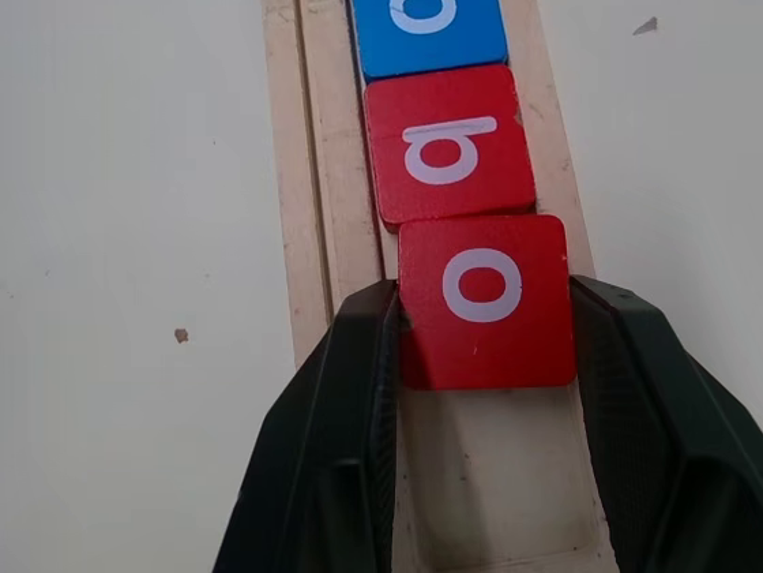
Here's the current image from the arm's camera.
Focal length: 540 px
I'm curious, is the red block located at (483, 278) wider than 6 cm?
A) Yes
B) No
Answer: B
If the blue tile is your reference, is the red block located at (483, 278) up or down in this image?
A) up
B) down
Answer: B
